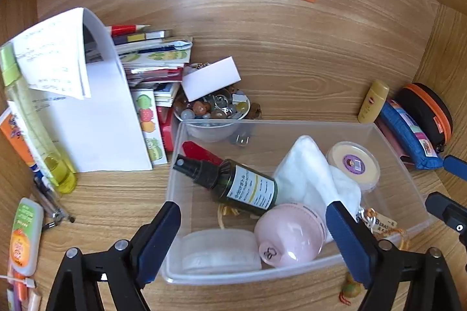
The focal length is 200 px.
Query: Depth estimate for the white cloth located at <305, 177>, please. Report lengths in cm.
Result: 16.9
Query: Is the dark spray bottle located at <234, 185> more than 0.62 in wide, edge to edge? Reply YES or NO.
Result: YES.
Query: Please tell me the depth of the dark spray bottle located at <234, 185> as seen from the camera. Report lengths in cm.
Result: 16.0
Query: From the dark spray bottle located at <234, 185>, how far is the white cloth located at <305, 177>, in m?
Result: 0.061
